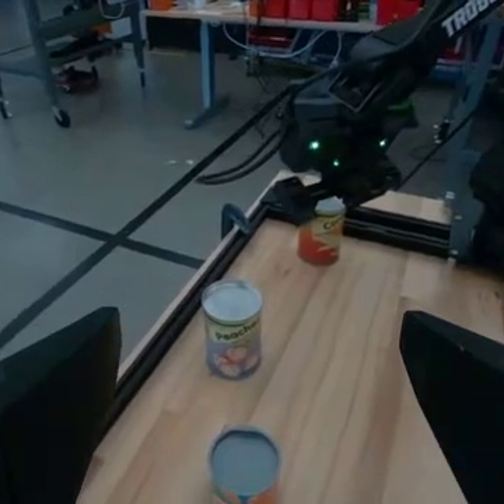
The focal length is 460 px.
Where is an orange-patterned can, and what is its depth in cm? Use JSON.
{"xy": [244, 457], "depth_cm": 40.5}
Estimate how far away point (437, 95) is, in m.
3.748
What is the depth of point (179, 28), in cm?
490.6
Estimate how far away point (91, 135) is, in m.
3.413
